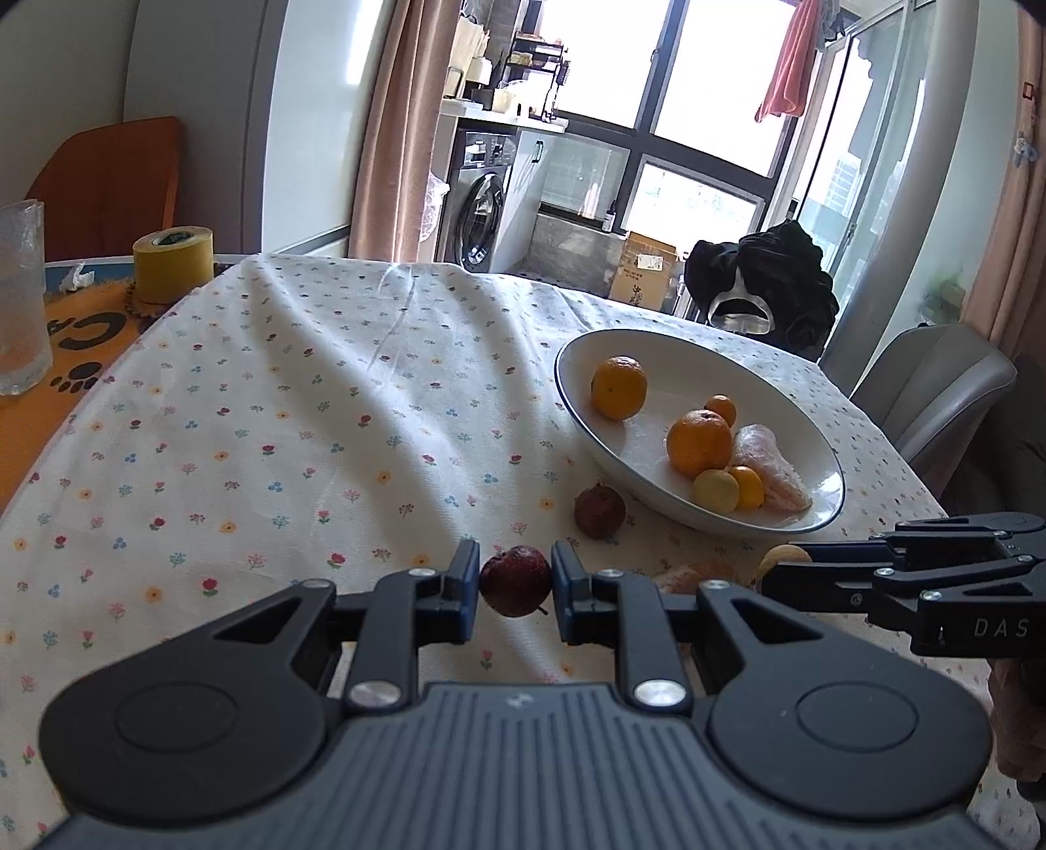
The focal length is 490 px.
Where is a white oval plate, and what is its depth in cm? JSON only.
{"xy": [684, 373], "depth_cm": 36.3}
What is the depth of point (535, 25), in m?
2.057
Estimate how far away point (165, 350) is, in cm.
26.3
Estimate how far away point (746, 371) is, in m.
0.362
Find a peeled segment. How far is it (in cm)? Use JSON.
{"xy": [757, 450], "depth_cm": 28.6}
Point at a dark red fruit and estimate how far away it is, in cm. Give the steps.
Pixel: (517, 577)
Endpoints: (501, 552), (531, 612)
Size in the image = √((531 - 501)² + (612 - 552)²) = 67 px
Real size ≈ 1.9 cm
Depth = focal length · real size / size in the image = 490 · 1.9 / 67 = 13.9 cm
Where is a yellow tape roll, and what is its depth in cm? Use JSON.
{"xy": [176, 257], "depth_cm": 32.0}
